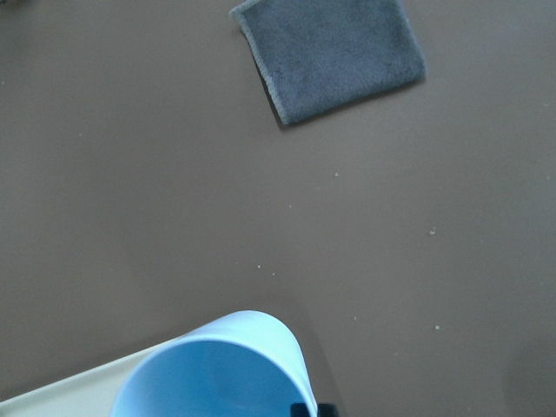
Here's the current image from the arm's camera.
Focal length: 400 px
### what depth is the point at (340, 59) at
[A] 95.9 centimetres [B] 18.6 centimetres [C] 32.1 centimetres [D] 55.5 centimetres
[C]

### Which is nearer in depth, the point at (80, 157) or the point at (308, 287)?
[A] the point at (80, 157) [B] the point at (308, 287)
[B]

### Could you check which is nearer to the camera, the point at (505, 209) or the point at (45, 291)?
[A] the point at (45, 291) [B] the point at (505, 209)
[B]

### what depth is the point at (317, 316) at
[A] 16.8 centimetres [B] 55.3 centimetres [C] 30.5 centimetres
[C]

### Tell me the distance from the viewpoint to the point at (506, 15).
[A] 31.5 centimetres [B] 69.7 centimetres [C] 46.9 centimetres
[A]

